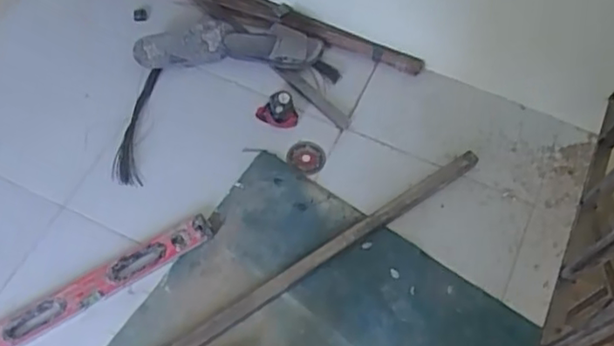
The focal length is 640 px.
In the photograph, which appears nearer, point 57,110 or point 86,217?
point 86,217

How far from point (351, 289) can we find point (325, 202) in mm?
225

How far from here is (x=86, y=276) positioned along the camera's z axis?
138.1cm

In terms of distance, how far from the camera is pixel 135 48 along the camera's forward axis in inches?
63.67

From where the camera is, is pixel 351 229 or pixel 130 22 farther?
pixel 130 22

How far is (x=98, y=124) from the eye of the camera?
160.7 centimetres

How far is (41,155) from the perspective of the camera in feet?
5.18

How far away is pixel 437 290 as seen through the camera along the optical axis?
1.45 m

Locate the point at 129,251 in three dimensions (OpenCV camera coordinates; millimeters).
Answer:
(-397, 175, 1413)

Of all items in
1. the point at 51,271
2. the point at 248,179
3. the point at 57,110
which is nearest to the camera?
the point at 51,271

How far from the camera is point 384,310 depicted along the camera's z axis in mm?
1423

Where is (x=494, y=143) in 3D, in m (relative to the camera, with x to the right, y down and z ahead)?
(0.476, -0.074, 1.638)

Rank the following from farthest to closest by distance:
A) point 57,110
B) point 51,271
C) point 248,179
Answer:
point 57,110, point 248,179, point 51,271

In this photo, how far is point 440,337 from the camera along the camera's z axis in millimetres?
1395

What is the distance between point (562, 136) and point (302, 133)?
2.202 feet

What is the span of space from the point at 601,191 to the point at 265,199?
0.75 meters

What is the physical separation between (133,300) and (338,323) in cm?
45.1

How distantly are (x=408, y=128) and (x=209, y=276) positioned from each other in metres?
0.62

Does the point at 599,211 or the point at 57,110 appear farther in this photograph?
the point at 57,110

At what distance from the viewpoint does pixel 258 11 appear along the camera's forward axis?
5.809 ft

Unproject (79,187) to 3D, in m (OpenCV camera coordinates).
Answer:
(-0.541, 0.034, 1.503)

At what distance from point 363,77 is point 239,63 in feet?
1.08

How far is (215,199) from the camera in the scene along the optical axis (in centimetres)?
152.8
